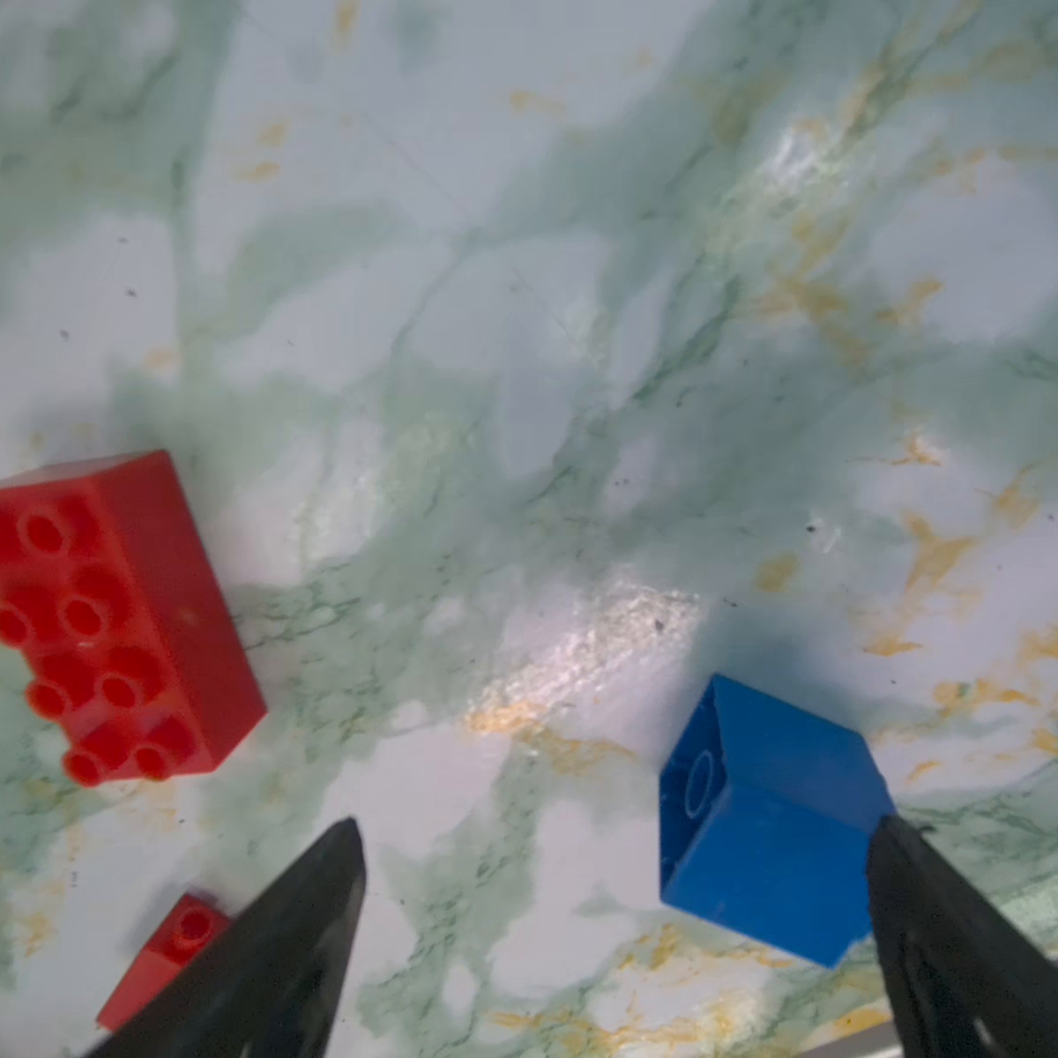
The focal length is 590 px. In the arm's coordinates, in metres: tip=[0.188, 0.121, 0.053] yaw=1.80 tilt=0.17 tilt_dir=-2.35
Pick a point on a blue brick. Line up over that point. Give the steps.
Blue brick: at (774, 795)
Going straight down, the gripper lands at: (618, 687)
Error right in the picture ≈ 0.030 m
Error up in the picture ≈ 0.000 m
Picture right, in the arm's axes = (cos(yaw), sin(yaw)) = (cos(1.80), sin(1.80)) = (-0.227, 0.974)
Picture up, in the arm's axes = (-sin(yaw), cos(yaw)) = (-0.974, -0.227)
Move = error right × picture right + error up × picture up = 0.030 × (-0.227, 0.974) + 0.000 × (-0.974, -0.227) = (-0.007, 0.029) m
Goal = tip + move = (0.188, 0.121) + (-0.007, 0.029) = (0.181, 0.150) m
Distance to move = √((-0.007)² + 0.029²) = 0.030 m
Lined up before moving (within 0.02 m)? 0.030 ≥ 0.02, so no
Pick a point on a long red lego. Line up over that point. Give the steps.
Long red lego: at (81, 541)
Going straight down, the gripper lands at: (618, 687)
Error right in the picture ≈ -0.101 m
Error up in the picture ≈ 0.038 m
Picture right, in the arm's axes = (cos(yaw), sin(yaw)) = (cos(1.80), sin(1.80)) = (-0.227, 0.974)
Picture up, in the arm's axes = (-sin(yaw), cos(yaw)) = (-0.974, -0.227)
Move = error right × picture right + error up × picture up = -0.101 × (-0.227, 0.974) + 0.038 × (-0.974, -0.227) = (-0.014, -0.107) m
Goal = tip + move = (0.188, 0.121) + (-0.014, -0.107) = (0.174, 0.014) m
Distance to move = √((-0.014)² + (-0.107)²) = 0.108 m
Lined up before moving (within 0.02 m)? 0.108 ≥ 0.02, so no
